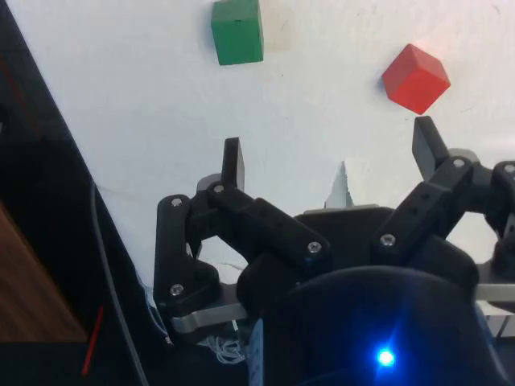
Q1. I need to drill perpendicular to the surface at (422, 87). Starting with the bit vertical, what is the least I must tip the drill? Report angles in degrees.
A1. 1

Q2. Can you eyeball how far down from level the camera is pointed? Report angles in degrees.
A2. 45

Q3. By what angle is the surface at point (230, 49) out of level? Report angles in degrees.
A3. 3

